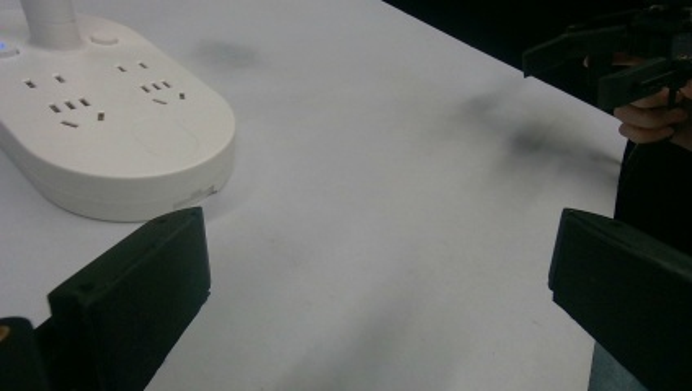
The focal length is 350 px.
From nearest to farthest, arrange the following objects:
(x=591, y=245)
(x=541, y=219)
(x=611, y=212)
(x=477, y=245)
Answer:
(x=591, y=245)
(x=477, y=245)
(x=541, y=219)
(x=611, y=212)

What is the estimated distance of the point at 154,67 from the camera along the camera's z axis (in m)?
0.215

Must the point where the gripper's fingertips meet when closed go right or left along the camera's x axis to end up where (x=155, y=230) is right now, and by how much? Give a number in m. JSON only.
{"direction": "left", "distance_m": 0.050}

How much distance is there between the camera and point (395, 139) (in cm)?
29.2

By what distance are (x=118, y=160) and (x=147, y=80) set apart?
0.237 ft

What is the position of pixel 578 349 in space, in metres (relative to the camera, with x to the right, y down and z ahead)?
(0.126, 0.083, 0.188)

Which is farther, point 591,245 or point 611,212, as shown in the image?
point 611,212

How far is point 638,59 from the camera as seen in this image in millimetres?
284

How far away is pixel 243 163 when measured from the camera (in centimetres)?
22.0

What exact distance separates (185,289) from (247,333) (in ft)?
0.264

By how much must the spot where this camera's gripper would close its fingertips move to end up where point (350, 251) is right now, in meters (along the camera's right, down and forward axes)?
(-0.008, 0.025, 0.081)

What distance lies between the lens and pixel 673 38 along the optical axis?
0.812 ft

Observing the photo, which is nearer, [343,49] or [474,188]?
[474,188]

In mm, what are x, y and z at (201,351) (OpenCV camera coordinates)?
(-56, 61, 137)

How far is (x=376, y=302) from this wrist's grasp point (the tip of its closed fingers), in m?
0.078

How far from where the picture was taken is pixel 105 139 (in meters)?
0.162

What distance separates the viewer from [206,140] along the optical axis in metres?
0.181

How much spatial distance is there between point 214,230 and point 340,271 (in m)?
0.067

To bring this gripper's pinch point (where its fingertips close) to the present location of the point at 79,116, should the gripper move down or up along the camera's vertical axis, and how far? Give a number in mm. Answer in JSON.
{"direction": "up", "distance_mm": 44}

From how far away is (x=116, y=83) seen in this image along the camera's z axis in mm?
194

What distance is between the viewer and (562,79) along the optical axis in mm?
559

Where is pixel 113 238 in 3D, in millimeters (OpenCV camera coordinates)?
(-105, 20, 160)

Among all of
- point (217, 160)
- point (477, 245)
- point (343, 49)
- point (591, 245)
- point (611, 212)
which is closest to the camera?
point (591, 245)

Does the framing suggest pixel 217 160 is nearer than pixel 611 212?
Yes

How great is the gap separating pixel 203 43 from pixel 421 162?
225 millimetres

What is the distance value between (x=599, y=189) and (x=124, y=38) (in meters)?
0.409

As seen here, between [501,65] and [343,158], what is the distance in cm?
40.3
